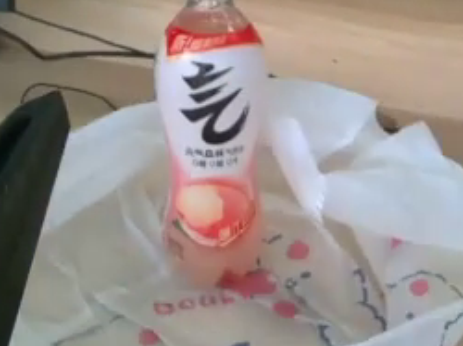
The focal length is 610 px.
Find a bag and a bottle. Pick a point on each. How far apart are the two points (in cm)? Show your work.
Bag: at (413, 226), depth ~ 35.6 cm
Bottle: at (213, 106), depth ~ 33.5 cm
Difference across the image ~ 13.5 cm
Depth difference = 35.6 - 33.5 = 2.1 cm
Straight-line distance = sqrt(difference across the image**2 + depth difference**2) = sqrt(13.5**2 + 2.1**2) = 13.7 cm
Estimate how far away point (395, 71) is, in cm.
62.7
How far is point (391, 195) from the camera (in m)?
0.36
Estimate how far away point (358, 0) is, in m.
0.60
